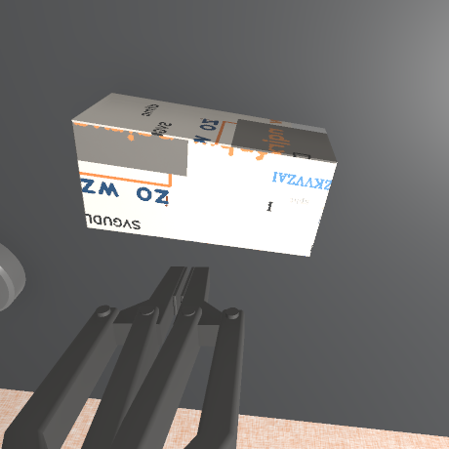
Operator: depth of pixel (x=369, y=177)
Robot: 27.4cm
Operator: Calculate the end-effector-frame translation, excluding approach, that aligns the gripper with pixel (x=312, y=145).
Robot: right: 6.2cm; up: 4.1cm
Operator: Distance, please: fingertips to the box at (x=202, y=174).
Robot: 7.2cm
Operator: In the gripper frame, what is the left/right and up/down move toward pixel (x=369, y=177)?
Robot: right: 11.3cm; up: 0.8cm
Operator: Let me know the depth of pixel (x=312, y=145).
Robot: 21.8cm
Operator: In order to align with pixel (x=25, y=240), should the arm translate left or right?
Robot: left
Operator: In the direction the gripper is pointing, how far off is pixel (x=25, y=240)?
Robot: 14.3cm
